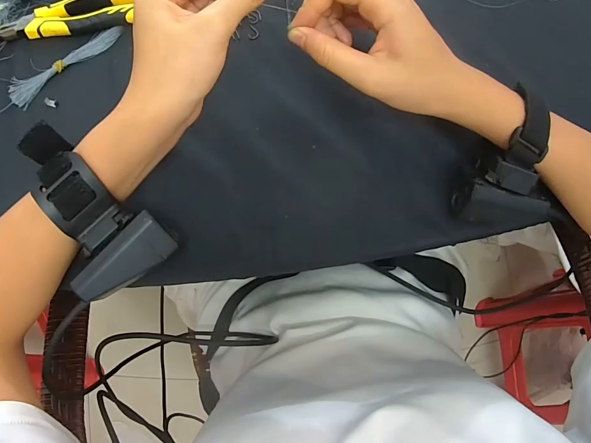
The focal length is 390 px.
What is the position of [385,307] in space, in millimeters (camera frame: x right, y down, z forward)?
(88, 84, 367)

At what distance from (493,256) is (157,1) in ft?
3.62

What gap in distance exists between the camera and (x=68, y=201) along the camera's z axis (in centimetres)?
18.1

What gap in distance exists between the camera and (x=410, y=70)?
19.7 cm

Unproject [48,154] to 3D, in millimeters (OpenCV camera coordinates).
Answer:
(-132, -34, 178)

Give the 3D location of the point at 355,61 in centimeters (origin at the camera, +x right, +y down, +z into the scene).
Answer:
(3.5, -8.6, 20.0)

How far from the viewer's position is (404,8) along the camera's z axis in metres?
0.18

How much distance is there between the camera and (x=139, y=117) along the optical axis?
181mm

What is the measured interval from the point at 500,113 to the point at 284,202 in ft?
0.50

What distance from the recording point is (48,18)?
0.29m

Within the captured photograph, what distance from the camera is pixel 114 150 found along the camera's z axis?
186 millimetres

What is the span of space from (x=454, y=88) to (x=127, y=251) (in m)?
0.21

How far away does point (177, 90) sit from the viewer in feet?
0.60

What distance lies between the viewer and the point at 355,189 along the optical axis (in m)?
0.26

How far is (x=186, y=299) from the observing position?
505 mm
